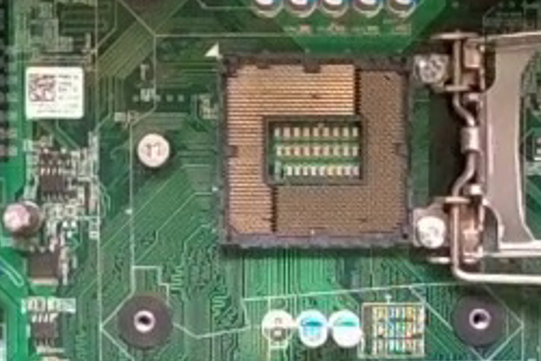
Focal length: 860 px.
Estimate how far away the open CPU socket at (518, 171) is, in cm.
18.5
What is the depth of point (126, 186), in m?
0.19
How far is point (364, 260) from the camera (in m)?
0.19
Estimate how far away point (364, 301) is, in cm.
19.2
